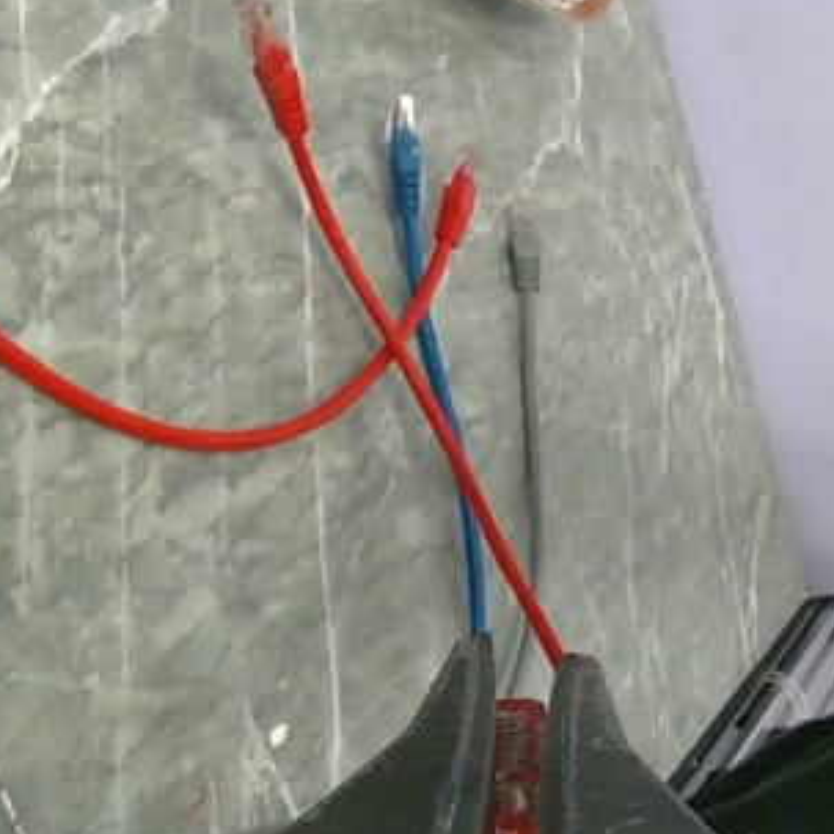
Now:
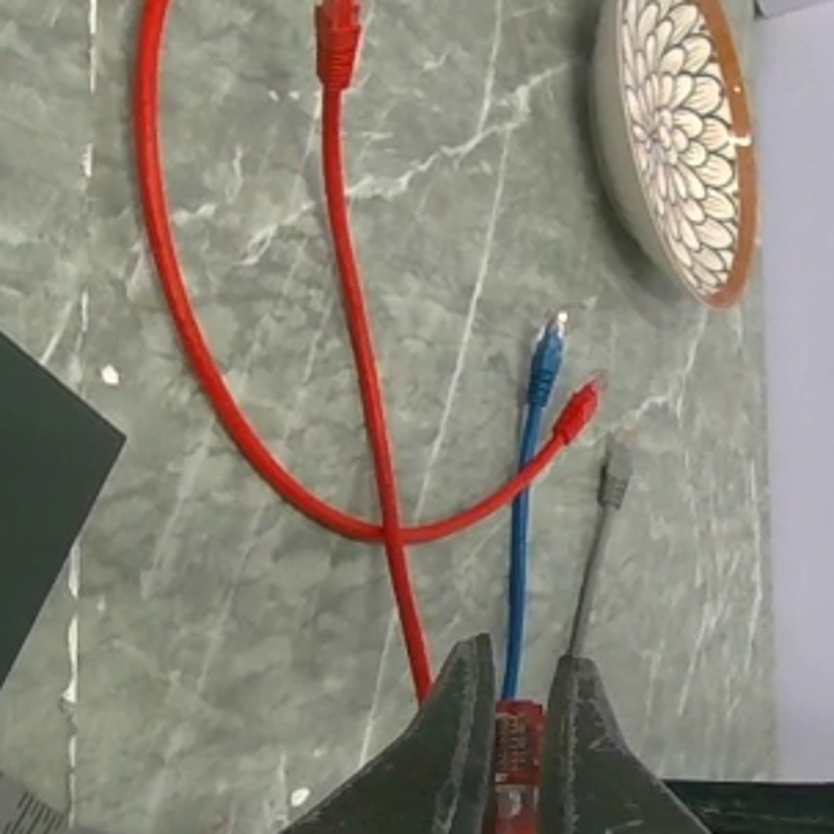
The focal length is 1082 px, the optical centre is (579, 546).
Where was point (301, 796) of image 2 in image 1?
[280, 735]
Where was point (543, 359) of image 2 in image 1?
[399, 160]
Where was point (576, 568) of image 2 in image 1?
[510, 372]
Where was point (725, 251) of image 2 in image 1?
out of view
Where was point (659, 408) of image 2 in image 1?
[556, 155]
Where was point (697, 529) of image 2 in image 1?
[634, 272]
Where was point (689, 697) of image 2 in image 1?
[670, 453]
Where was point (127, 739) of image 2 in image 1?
[65, 764]
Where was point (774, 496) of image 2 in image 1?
[712, 200]
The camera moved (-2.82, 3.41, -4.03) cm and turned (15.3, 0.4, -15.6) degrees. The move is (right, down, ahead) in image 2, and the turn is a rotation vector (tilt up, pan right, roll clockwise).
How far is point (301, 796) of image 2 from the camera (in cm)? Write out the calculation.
Match in image 1: (280, 735)
Lens distortion: small
Corrected for the turn = (280, 735) rotated by (-15.3, -0.4, 15.6) degrees = (164, 952)
Parallax in y = 952 - 796 = 156 px
Pixels from centre = 952 - 546 = 406 px
Depth = (focal length × move down - pixels from centre × move ahead) / parallax = (1082 × 3.41 - 406 × (-4.03)) / 156 = (3689.62 - (-1636.18)) / 156 = 5325.8 / 156 = 34.1 cm
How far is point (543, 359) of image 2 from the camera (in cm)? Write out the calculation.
Match in image 1: (399, 160)
Lens distortion: small
Corrected for the turn = (399, 160) rotated by (-15.3, -0.4, 15.6) degrees = (469, 428)
Parallax in x = 469 - 543 = -74 px
Pixels from centre = 469 - 579 = -110 px
Depth = (focal length × move right - pixels from centre × move ahead) / parallax = (1082 × (-2.82) - (-110) × (-4.03)) / (-74) = (-3051.24 - 443.3) / (-74) = -3494.54 / (-74) = 47.2 cm
